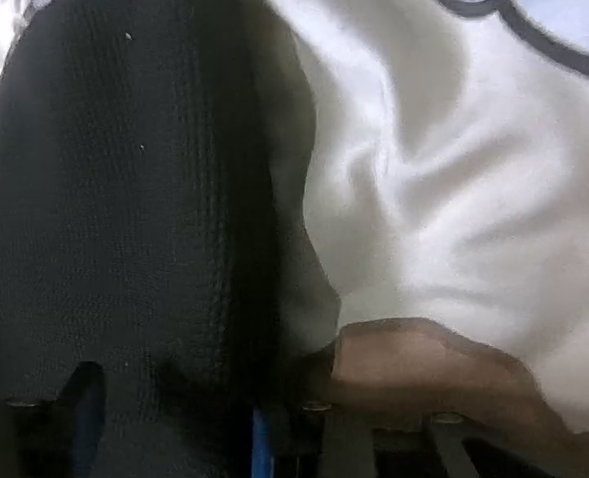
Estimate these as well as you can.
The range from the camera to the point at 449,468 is 3 inches.
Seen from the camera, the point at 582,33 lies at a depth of 3 inches.
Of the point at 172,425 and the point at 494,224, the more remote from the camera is the point at 172,425.
